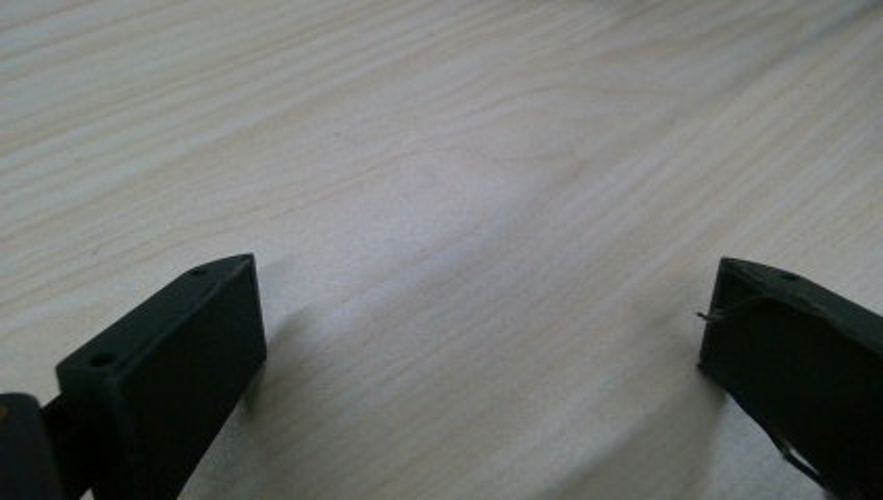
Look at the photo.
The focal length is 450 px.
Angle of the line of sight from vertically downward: 26°
